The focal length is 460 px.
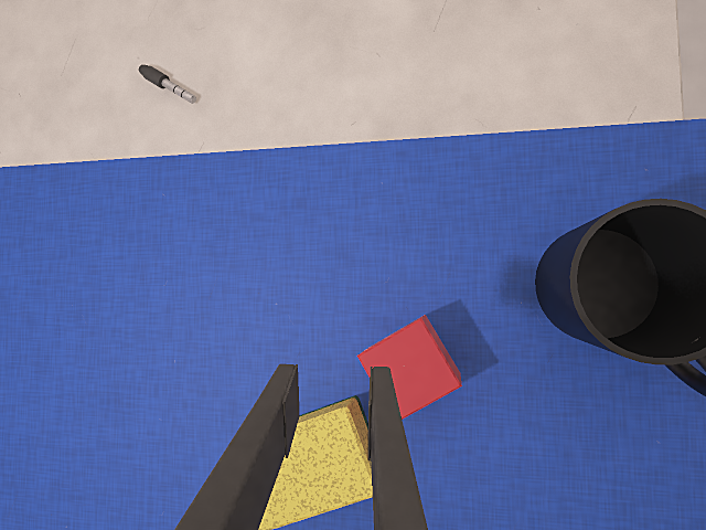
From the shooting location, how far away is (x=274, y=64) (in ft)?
1.123

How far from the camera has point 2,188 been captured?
38.5cm

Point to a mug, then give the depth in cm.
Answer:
[652,289], 27.7 cm

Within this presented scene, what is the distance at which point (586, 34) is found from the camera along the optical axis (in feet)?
0.976

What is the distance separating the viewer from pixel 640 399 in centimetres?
27.9

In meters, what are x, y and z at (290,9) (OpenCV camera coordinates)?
(-0.046, -0.189, 0.342)

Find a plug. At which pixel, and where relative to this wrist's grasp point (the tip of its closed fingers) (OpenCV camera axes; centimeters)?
[164,82], offset (-13.5, -18.1, 19.1)

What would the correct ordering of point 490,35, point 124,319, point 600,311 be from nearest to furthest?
point 600,311
point 490,35
point 124,319

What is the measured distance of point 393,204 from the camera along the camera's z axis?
0.317 meters

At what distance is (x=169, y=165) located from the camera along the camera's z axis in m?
0.355

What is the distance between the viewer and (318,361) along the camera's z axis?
1.057 ft

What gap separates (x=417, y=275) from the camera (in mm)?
311

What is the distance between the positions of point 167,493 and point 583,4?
445 mm

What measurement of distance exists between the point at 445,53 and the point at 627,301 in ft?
0.664

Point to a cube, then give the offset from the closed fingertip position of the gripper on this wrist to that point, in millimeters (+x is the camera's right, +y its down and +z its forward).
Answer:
(415, 366), offset (42, 14, 105)

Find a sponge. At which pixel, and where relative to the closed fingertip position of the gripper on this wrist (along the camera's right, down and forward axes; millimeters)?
[322, 465], offset (-12, 79, 123)

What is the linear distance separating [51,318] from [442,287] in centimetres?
30.5

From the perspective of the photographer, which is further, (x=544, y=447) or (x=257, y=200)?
(x=257, y=200)

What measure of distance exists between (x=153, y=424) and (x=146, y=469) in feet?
0.110

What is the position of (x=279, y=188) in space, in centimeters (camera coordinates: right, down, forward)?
(-5.3, -5.6, 33.5)

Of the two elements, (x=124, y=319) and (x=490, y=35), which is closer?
(x=490, y=35)
